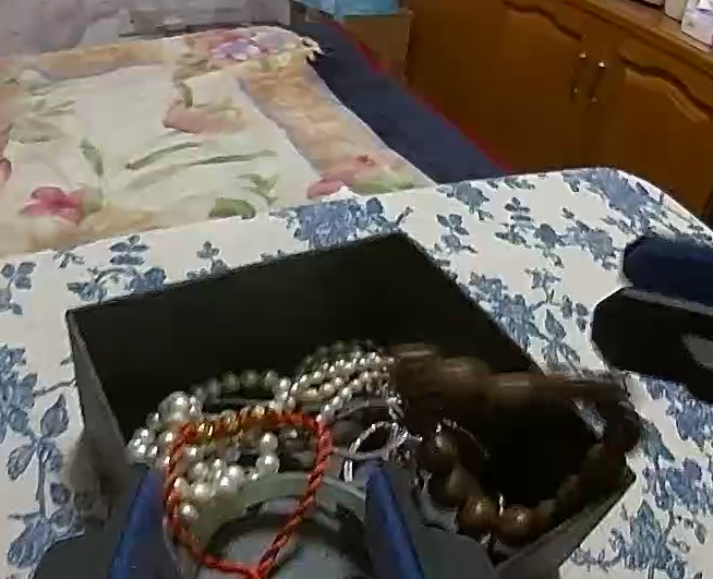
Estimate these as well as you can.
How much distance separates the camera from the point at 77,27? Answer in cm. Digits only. 182
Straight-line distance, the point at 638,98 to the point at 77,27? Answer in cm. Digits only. 158
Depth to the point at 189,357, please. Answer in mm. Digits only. 225
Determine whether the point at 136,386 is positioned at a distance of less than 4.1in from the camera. no
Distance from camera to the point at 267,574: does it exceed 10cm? yes
